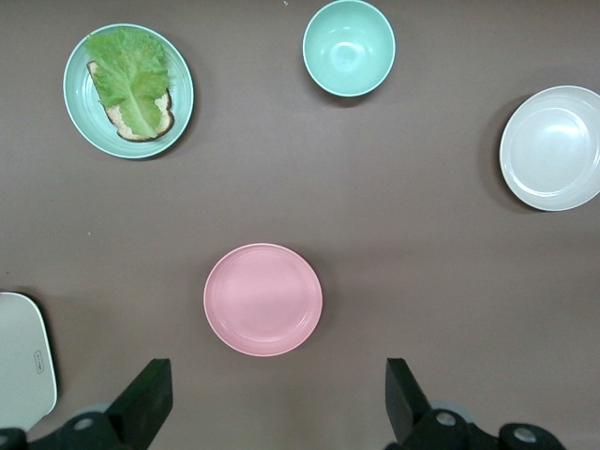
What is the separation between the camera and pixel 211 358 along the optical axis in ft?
2.113

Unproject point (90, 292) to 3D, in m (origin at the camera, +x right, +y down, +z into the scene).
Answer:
(-0.367, 0.109, 0.624)

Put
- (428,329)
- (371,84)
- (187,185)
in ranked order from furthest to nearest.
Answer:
(428,329), (187,185), (371,84)

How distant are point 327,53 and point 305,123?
4.30 inches

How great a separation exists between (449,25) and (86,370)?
845 millimetres

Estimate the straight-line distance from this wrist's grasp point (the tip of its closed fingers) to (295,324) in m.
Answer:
0.471

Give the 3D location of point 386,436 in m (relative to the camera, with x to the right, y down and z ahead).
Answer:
(0.155, 0.383, 0.666)

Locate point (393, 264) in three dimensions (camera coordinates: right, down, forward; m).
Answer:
(0.154, 0.061, 0.620)

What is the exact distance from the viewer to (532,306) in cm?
63.2

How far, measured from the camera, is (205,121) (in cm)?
58.3

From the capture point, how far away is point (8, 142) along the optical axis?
585 mm

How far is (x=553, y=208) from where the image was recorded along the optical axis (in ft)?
1.931

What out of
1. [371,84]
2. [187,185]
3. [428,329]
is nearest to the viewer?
[371,84]

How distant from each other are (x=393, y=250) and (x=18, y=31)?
0.688 metres

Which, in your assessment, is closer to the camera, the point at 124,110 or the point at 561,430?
the point at 124,110

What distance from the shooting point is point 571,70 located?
57.5cm

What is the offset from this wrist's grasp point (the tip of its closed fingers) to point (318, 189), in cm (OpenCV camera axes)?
(3.6, -12.7, 43.7)

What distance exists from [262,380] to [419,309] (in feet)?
1.005

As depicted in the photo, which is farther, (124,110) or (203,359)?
(203,359)

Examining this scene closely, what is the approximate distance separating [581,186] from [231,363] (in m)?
0.665

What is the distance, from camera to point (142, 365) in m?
0.644

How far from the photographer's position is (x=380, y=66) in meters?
0.550

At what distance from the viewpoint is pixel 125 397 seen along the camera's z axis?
0.118 meters

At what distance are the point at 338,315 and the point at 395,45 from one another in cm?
45.1

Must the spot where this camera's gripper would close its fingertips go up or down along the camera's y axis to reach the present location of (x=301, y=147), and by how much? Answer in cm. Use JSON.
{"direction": "up", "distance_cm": 19.4}

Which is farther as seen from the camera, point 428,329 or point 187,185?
point 428,329

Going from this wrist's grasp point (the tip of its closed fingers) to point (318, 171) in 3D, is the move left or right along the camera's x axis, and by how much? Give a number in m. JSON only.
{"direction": "right", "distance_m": 0.035}
